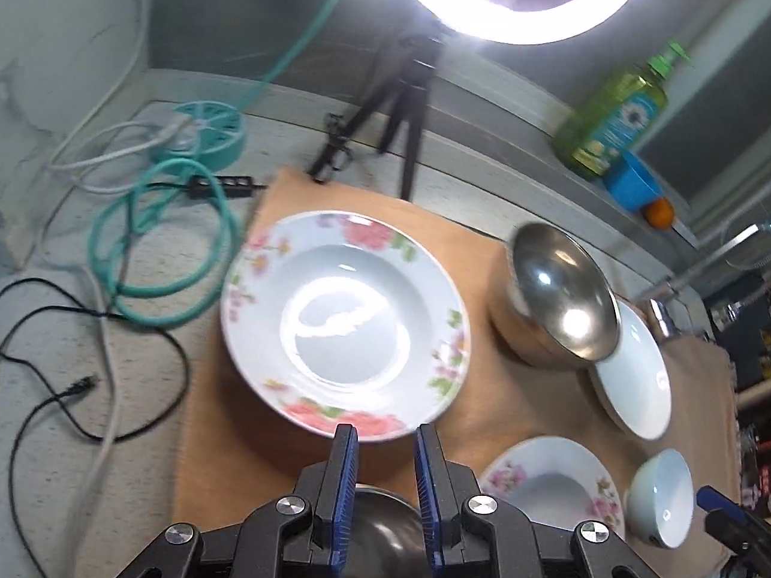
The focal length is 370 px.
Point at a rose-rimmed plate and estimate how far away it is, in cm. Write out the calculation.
Pixel: (345, 324)
Edge pixels: (231, 268), (461, 383)
Size in the image = sqrt((461 - 231)**2 + (383 - 268)**2) = 257 px
Physical size ~ 17.8 cm
Distance = focal length * physical size / size in the image = 370 * 17.8 / 257 = 25.6 cm
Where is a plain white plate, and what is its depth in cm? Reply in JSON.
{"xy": [631, 384], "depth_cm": 38.8}
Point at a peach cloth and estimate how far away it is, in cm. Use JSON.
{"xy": [241, 456], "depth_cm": 21.3}
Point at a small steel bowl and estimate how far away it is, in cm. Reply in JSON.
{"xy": [551, 302], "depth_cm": 33.7}
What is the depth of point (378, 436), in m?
0.217
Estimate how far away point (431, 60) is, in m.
0.255
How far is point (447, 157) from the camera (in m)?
0.450
